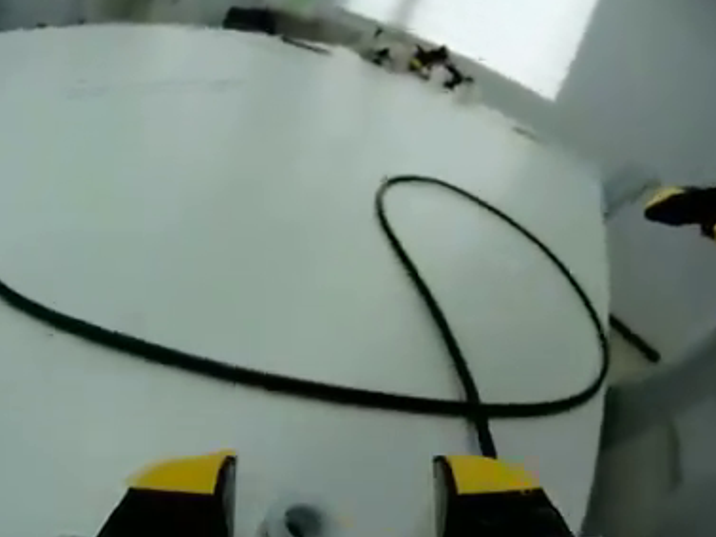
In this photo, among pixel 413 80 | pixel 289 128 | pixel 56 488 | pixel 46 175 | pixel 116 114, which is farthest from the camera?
pixel 413 80

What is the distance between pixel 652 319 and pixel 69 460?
2842mm

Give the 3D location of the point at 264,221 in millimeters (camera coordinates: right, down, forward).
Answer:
(-63, -32, 267)

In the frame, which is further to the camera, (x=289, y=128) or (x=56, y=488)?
(x=289, y=128)

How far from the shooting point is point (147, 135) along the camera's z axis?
31.1 cm

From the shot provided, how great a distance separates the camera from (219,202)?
26.6 centimetres

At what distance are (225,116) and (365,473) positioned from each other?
390mm

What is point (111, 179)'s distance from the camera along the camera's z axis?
0.240 metres

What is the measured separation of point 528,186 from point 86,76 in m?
0.731

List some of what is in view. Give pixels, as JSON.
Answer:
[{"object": "small grey cable gland", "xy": [293, 532]}]

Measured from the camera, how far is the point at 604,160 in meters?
1.905

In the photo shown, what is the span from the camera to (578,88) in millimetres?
1832

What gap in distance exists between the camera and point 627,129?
5.794 feet

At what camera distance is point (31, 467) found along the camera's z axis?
0.091 meters

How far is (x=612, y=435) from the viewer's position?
0.224m

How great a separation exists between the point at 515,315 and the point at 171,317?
0.794ft

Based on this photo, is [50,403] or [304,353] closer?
[50,403]

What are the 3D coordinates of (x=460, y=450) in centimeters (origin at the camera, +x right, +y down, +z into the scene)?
(5.1, 8.7, 17.6)
